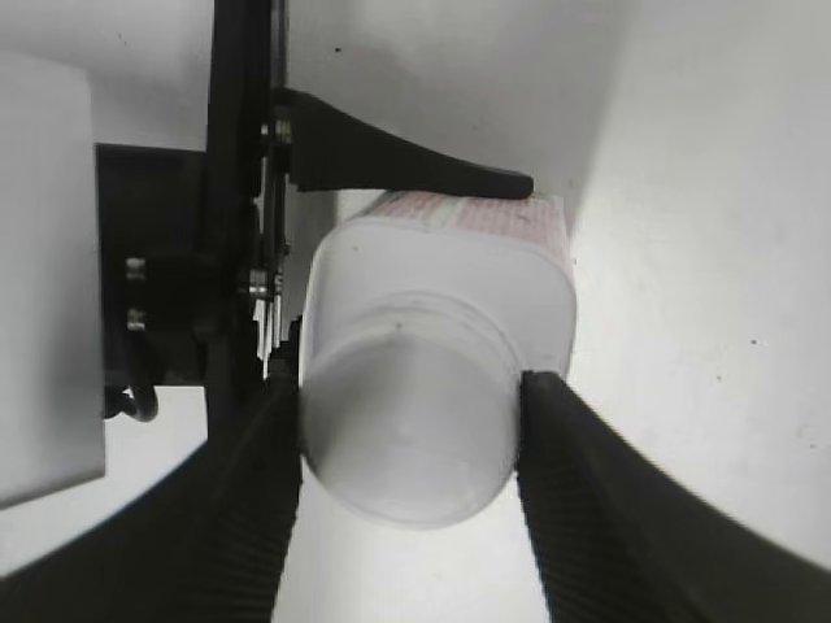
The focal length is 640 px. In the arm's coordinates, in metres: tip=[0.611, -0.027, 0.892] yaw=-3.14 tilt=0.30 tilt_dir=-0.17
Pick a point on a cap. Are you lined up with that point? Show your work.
Cap: pixel (409, 435)
Where the gripper would land: (412, 420)
Offset right in the image ≈ 0.003 m
Offset up in the image ≈ 0.007 m (measured parallel to the ground, though from here the point appears below the landing spot)
Image right, in the arm's axes = (cos(yaw), sin(yaw)) = (cos(-3.14), sin(-3.14)) = (-1.000, -0.002)
Image up, in the arm's axes = (-sin(yaw), cos(yaw)) = (0.002, -1.000)
Move = offset right · image right + offset up · image up = 0.003 · (-1.000, -0.002) + 0.007 · (0.002, -1.000) = (-0.003, -0.007) m
Goal = tip + move = (0.611, -0.027) + (-0.003, -0.007) = (0.608, -0.034) m
Distance to move = √((-0.003)² + (-0.007)²) = 0.008 m
Lined up (within 0.02 m)? 0.008 < 0.02, so yes
